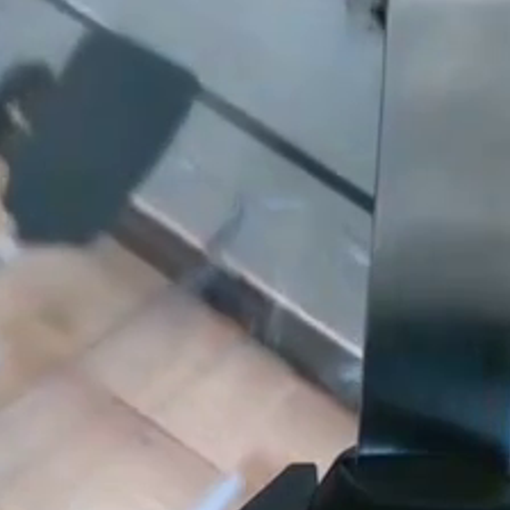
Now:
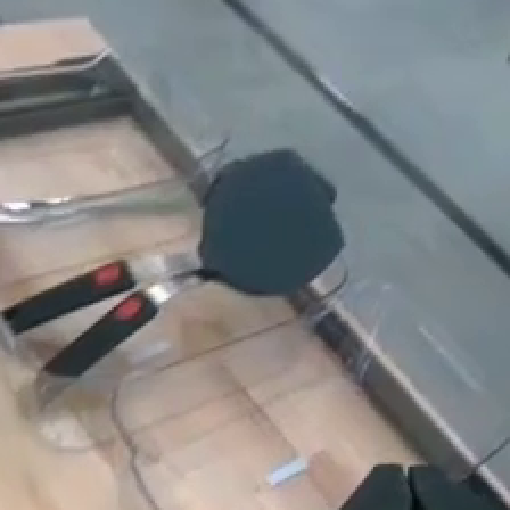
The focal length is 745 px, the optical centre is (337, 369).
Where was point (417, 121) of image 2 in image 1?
[189, 32]
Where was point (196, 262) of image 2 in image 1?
out of view
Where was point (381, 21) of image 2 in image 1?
out of view
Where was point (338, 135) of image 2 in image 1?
hidden
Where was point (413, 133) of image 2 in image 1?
[187, 45]
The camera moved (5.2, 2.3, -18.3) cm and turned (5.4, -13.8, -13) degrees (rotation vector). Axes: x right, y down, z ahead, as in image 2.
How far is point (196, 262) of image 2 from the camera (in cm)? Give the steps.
In image 1: out of view, so can't triangulate
Estimated depth ≈ 60.4 cm
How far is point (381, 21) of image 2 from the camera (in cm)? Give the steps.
In image 1: out of view, so can't triangulate
Estimated depth ≈ 306.4 cm
